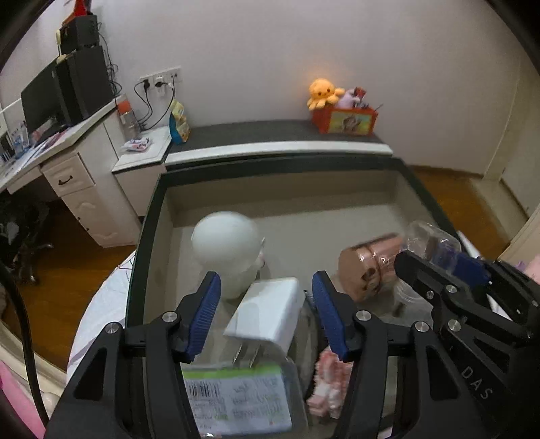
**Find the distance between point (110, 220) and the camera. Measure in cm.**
82.3 centimetres

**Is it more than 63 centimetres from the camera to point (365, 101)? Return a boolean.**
true

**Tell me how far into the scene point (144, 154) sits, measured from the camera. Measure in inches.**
32.5 inches

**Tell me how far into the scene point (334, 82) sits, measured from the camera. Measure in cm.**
92.5 centimetres

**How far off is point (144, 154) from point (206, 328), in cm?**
99.1 centimetres

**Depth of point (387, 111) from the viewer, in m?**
1.061 metres

